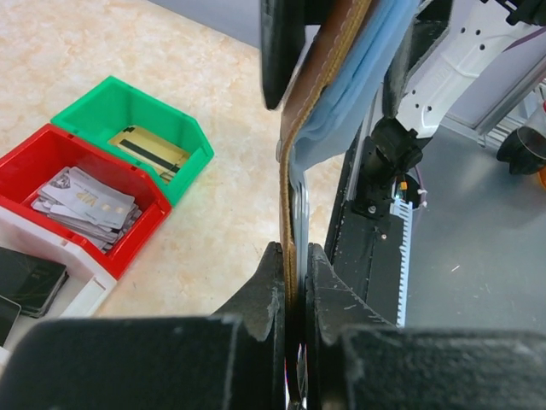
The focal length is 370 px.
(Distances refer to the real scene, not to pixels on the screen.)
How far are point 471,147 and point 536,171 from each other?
153mm

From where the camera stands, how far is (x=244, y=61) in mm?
788

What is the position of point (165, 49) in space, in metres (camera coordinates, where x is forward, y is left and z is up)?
(0.740, 0.212, 0.306)

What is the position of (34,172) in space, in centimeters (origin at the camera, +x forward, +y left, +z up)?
(48.2, 30.0, 4.2)

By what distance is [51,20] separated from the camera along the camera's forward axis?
0.702m

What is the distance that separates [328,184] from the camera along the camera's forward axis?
65.7 centimetres

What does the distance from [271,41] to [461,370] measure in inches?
5.10

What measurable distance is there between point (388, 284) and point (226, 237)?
261mm

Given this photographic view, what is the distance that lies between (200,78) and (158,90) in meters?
0.090

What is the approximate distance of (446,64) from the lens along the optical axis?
19.16 inches

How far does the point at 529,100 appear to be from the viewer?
0.990m

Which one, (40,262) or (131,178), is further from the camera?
(131,178)

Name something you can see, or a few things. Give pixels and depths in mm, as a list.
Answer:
- red bin silvery cards (88, 201): 490 mm
- gold card (148, 149): 575 mm
- green bin (101, 98): 543 mm

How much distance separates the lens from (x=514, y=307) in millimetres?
609

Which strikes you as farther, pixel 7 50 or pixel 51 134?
pixel 7 50

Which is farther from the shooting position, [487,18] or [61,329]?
[487,18]

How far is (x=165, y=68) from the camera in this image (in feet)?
2.337

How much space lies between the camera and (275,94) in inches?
5.65
